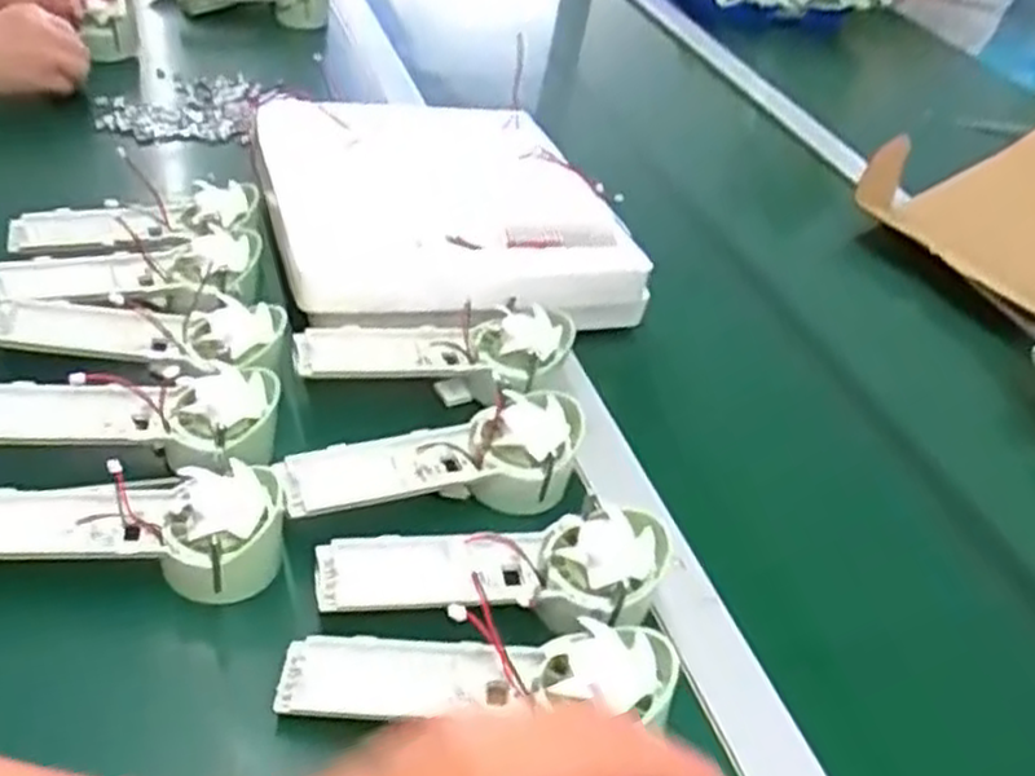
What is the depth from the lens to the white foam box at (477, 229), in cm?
70.1
